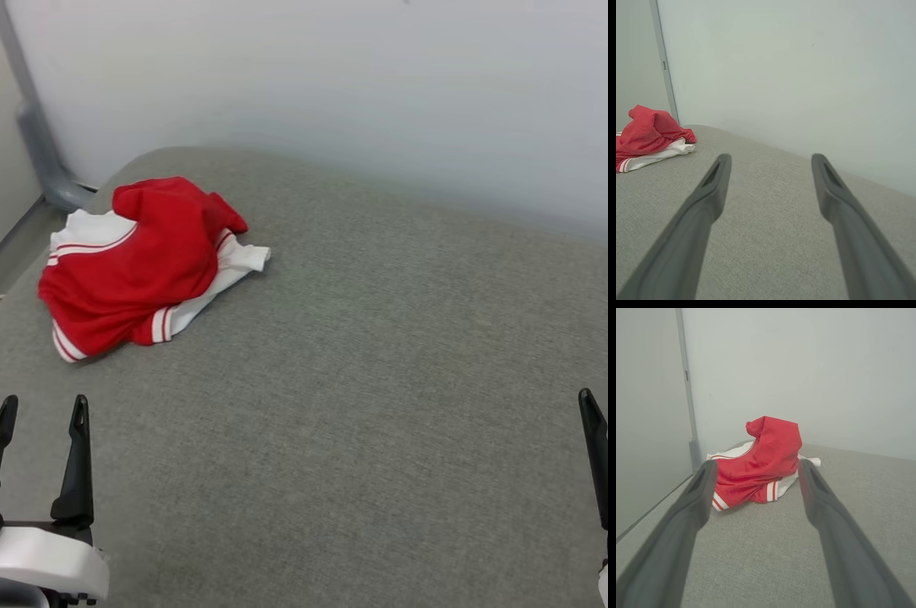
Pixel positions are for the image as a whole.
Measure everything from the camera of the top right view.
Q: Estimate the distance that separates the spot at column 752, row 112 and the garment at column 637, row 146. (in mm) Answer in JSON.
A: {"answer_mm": 422}
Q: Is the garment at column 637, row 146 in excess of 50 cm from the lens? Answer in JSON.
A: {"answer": false}
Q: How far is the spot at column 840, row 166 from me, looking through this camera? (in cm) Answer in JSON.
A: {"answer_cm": 61.8}
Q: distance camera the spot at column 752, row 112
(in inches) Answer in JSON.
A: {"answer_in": 29.7}
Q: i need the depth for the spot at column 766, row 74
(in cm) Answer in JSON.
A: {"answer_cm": 65.6}
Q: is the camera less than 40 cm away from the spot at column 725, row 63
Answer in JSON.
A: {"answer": false}
